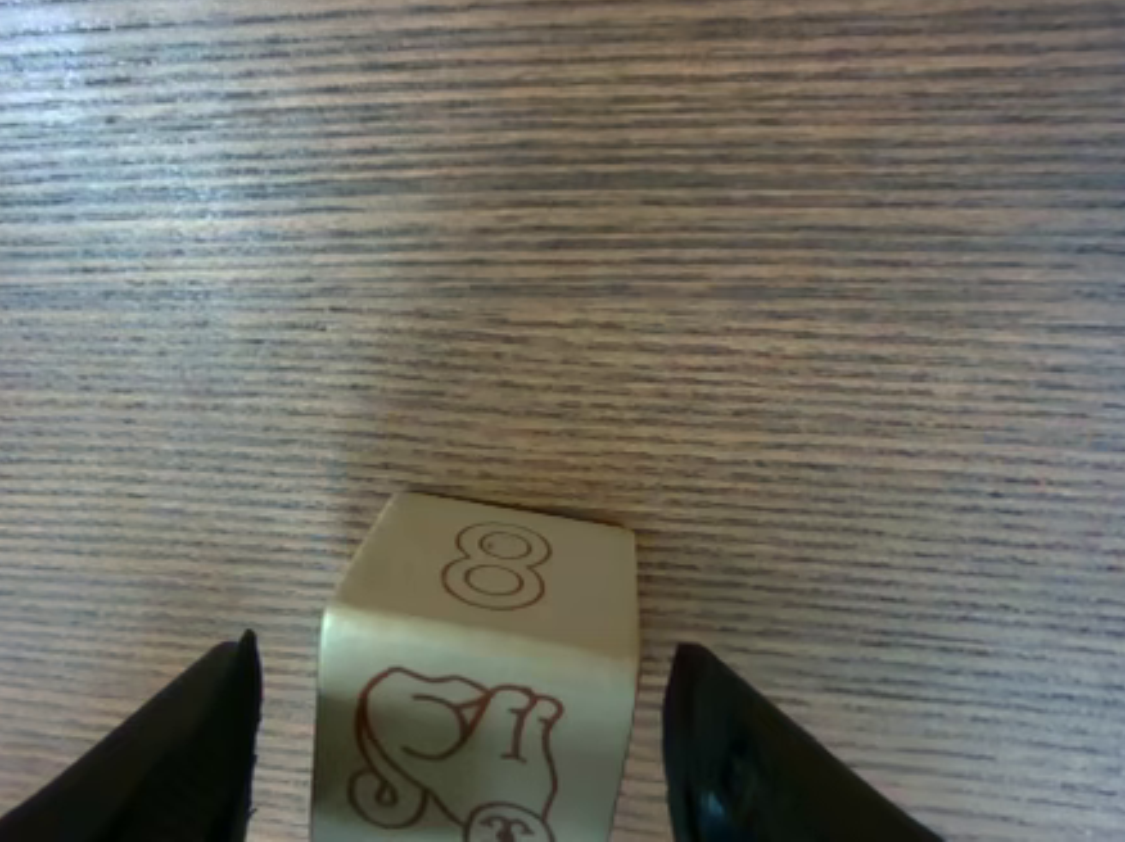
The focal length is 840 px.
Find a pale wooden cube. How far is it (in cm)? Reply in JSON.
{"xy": [476, 686], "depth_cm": 7.6}
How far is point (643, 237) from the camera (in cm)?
9.3
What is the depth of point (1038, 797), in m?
0.103
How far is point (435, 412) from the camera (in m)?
0.103
